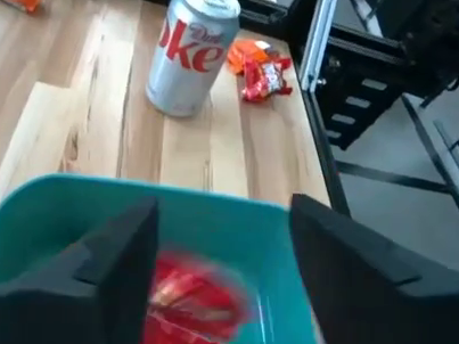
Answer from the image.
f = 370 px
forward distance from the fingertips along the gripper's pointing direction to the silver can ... 23.8 cm
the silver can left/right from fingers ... left by 1.4 cm
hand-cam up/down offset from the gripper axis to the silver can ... up by 2.5 cm
